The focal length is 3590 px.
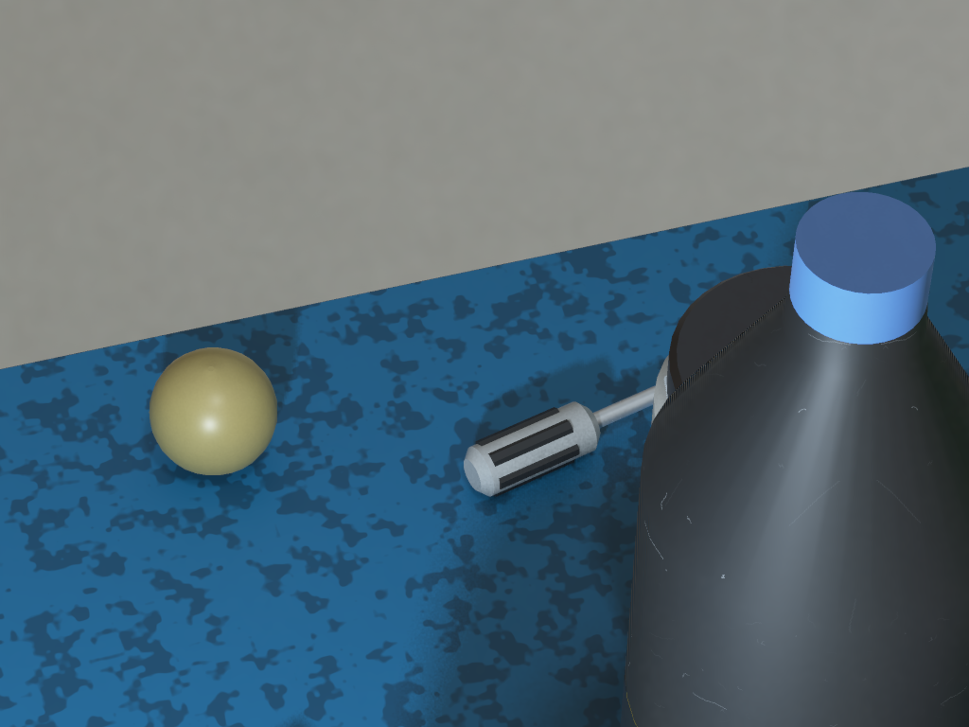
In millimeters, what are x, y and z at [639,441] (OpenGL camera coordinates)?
(49, -25, -1137)

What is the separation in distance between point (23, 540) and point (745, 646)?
358 mm

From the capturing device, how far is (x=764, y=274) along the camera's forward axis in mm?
1003

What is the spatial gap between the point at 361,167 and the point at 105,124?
176 millimetres

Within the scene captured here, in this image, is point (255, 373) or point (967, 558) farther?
point (255, 373)

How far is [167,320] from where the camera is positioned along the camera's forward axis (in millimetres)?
2279

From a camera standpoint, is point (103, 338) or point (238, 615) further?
point (103, 338)

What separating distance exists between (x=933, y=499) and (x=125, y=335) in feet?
4.971

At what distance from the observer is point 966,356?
1.163 meters

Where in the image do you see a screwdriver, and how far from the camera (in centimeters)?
(542, 444), 111.4 centimeters

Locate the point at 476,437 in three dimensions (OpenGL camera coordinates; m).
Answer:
(-0.003, -0.024, -1.137)

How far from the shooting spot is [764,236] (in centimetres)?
119.8

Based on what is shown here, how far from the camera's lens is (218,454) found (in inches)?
43.33

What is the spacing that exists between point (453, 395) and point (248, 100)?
1.286 metres

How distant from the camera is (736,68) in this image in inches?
96.13

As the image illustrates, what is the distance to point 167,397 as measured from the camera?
1101mm

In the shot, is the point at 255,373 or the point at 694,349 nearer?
the point at 694,349

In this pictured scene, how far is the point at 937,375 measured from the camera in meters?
0.786
